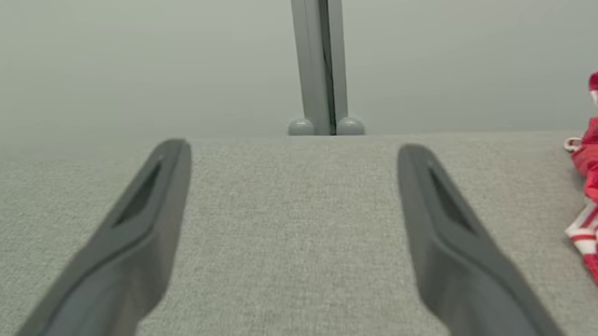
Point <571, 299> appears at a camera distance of 26.2 cm.
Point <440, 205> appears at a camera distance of 9.0 cm.
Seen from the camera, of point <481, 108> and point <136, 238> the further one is point <481, 108>.
